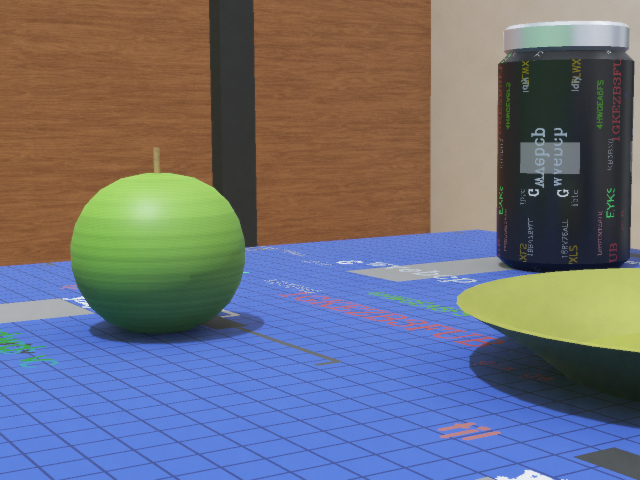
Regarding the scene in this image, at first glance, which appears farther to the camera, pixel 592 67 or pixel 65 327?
pixel 592 67

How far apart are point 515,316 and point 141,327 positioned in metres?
0.14

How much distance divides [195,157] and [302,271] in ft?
11.47

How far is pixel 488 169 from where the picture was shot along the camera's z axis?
457.1 cm

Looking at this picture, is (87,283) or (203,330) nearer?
(87,283)

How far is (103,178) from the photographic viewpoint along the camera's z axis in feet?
12.51

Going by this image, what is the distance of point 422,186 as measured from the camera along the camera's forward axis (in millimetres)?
4815

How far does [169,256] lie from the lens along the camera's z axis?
1.292 feet

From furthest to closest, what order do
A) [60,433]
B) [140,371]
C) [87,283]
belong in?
1. [87,283]
2. [140,371]
3. [60,433]

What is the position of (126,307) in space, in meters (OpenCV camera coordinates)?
(-0.072, 0.025, 0.401)

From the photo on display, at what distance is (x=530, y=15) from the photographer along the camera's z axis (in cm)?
433.5

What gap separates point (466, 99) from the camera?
15.218 feet

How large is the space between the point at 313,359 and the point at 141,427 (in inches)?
3.74

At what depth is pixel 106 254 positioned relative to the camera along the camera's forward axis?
396 millimetres

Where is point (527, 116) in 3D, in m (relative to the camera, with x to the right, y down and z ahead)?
(0.111, -0.066, 0.576)

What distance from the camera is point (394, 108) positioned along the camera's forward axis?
4.67 meters

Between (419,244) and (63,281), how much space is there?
0.26m
